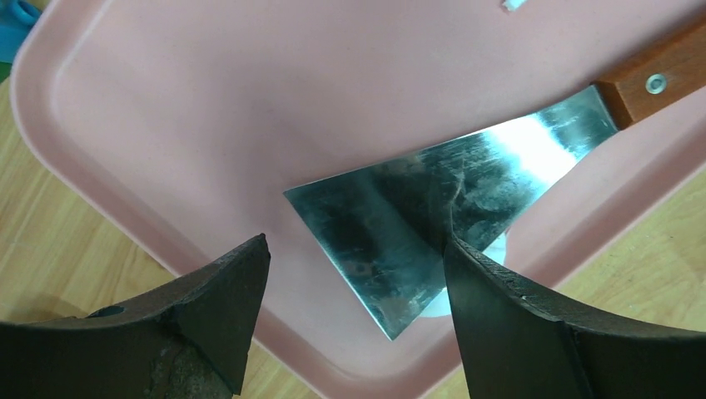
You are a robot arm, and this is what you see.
Input: From the camera's view, which way would the scraper handle have to be slid to move it toward the gripper, right or left?
A. right B. left
Output: B
Input: For the scraper handle to switch to the other side of the gripper, must it move left or right in the camera's view?
A. left B. right
Output: A
Input: If this photo were mirrored left to right, would the part of the tray near <197, 104> end up on the right half?
A. yes B. no
Output: A
Input: Turning the camera which way, right or left, would fail to move the tray near <197, 104> toward the centre of the frame?
A. left B. right
Output: B
